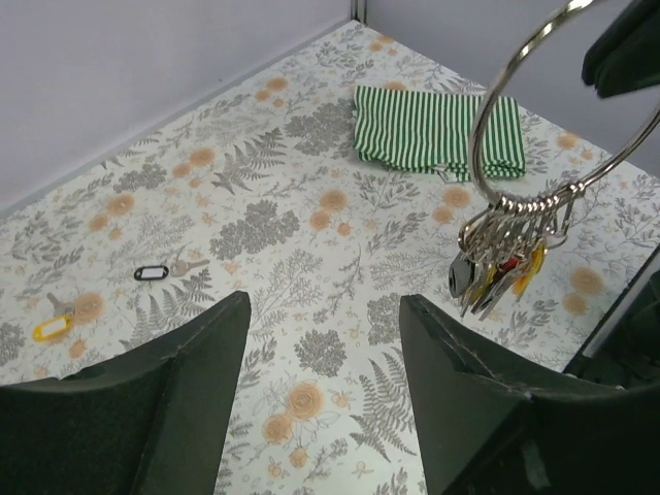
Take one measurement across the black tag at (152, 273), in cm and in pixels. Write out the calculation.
True span: about 4.8 cm
Edges: (134, 273), (168, 273)
Apparent span = 168 - 134 = 34 px
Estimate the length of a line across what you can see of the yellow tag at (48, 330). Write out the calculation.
True span: about 5.0 cm
Edges: (32, 337), (71, 321)
Apparent span = sqrt((71 - 32)^2 + (337 - 321)^2) = 42 px
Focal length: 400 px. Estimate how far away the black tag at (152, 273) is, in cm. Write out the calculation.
Depth = focal length * true span / apparent span = 400 * 4.8 / 34 = 56.5 cm
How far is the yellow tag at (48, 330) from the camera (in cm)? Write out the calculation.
Depth = focal length * true span / apparent span = 400 * 5.0 / 42 = 47.6 cm
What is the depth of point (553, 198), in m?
0.17
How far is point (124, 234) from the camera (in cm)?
58.3
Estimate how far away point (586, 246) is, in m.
0.54
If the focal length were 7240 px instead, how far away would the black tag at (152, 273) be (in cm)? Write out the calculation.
Depth = focal length * true span / apparent span = 7240 * 4.8 / 34 = 1022.1 cm
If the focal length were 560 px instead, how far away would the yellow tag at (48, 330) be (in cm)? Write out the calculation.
Depth = focal length * true span / apparent span = 560 * 5.0 / 42 = 66.7 cm
